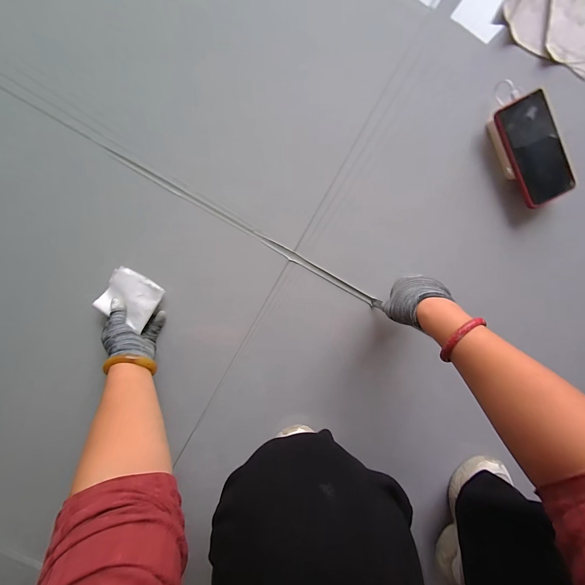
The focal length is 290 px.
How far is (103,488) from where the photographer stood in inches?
9.67

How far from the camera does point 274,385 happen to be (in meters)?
0.53

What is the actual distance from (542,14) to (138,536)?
0.83m

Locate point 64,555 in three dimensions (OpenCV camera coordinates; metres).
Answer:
(-0.164, 0.189, 0.205)

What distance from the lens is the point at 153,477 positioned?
27.8cm

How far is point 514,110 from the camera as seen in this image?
1.437 feet

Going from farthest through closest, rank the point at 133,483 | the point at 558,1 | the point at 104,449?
the point at 558,1, the point at 104,449, the point at 133,483

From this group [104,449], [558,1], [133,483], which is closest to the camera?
[133,483]

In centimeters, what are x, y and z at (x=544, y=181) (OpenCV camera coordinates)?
(39.8, -17.5, 45.2)

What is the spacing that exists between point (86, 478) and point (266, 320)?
1.033 ft

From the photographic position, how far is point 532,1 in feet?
1.44

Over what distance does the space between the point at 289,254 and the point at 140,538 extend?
0.40 m

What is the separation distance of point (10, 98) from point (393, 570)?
772 mm

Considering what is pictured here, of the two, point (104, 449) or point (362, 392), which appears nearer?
point (104, 449)

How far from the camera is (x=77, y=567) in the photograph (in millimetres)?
196

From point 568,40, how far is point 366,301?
0.51 metres

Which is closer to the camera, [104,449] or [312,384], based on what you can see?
[104,449]

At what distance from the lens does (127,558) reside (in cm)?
19.9

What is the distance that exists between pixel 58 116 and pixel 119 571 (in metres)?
0.61

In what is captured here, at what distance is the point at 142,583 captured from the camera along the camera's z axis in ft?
0.63

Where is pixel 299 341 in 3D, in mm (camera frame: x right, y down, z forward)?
(12, 90, 526)

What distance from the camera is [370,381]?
0.52 m

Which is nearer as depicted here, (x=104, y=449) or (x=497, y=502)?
(x=104, y=449)
